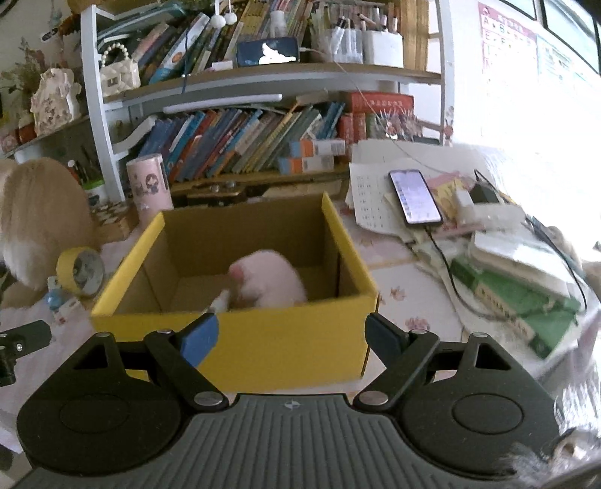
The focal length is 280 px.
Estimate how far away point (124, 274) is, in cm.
25.9
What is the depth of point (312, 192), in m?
0.690
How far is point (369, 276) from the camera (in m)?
0.217
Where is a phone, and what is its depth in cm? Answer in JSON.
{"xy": [418, 206], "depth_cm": 49.1}
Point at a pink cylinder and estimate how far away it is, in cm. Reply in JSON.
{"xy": [145, 170], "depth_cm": 51.6}
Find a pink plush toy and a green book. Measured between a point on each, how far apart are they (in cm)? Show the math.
Pink plush toy: pixel (268, 281), depth ≈ 30.9 cm
Green book: pixel (510, 298), depth ≈ 29.0 cm
Difference in the image plane ≈ 32.4 cm
Depth difference = 30.9 − 29.0 = 1.9 cm
Total distance = √(difference in the image plane² + depth difference²) = √(32.4² + 1.9²) = 32.5 cm
